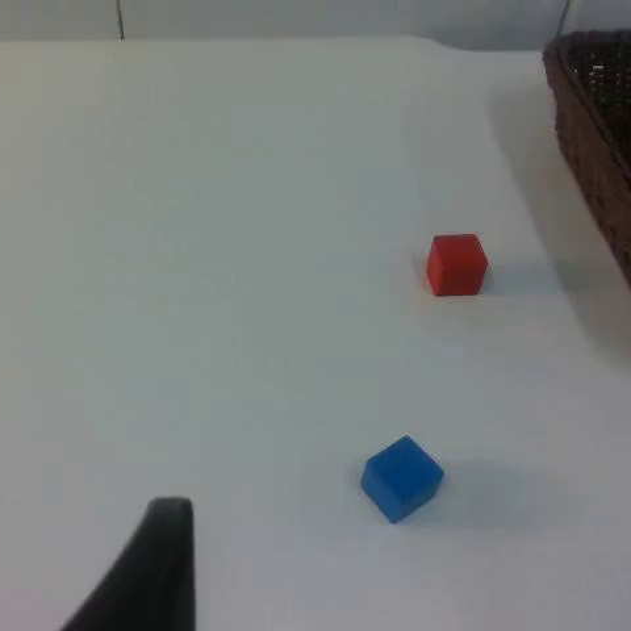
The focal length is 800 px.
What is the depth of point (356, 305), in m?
0.530
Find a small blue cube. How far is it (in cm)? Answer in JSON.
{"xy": [401, 479], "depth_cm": 41.6}
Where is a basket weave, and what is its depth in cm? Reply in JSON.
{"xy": [588, 65], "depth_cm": 60.8}
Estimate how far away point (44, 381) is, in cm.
49.4
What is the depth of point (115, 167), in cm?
62.7
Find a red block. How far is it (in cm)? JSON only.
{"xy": [456, 263], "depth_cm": 51.3}
